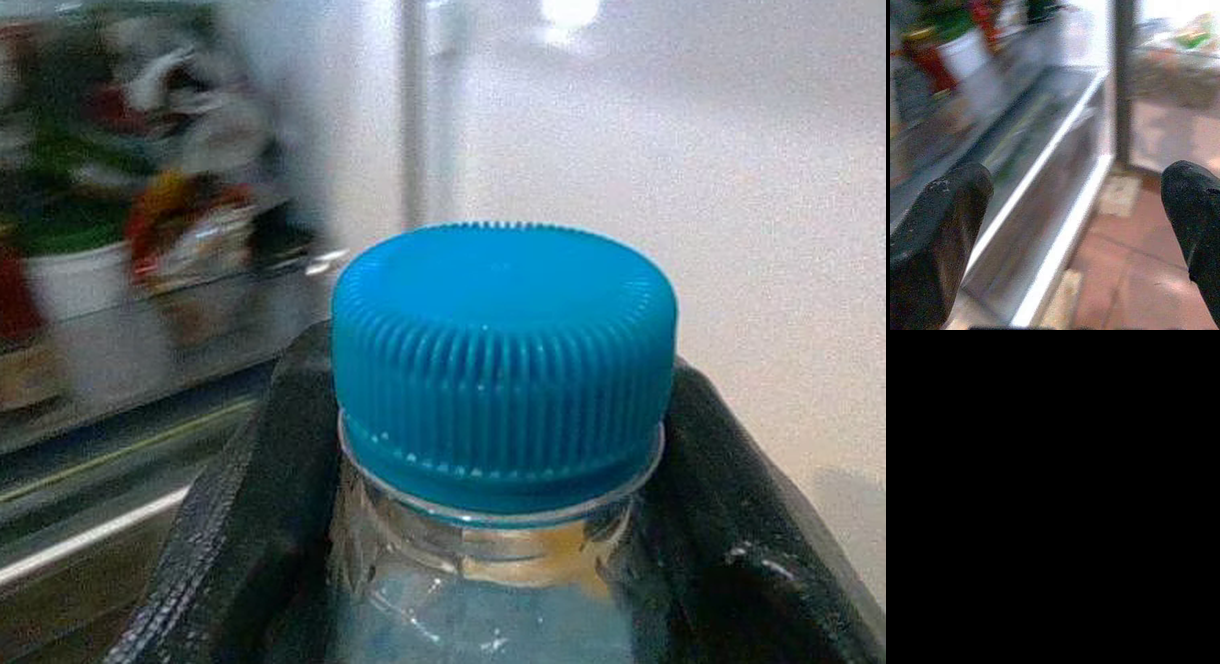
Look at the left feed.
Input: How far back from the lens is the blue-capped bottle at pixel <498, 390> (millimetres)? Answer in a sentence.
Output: The range from the camera to the blue-capped bottle at pixel <498, 390> is 57 mm.
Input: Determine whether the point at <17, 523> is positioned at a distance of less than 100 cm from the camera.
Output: Yes
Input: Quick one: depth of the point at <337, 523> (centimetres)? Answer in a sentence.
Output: In camera coordinates, the point at <337, 523> has a depth of 6.8 cm.
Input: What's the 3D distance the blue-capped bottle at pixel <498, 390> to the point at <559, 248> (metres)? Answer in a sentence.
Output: In the real scene, the blue-capped bottle at pixel <498, 390> and the point at <559, 248> are separated by 0.023 m, point to point.
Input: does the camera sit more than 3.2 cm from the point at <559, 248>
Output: Yes
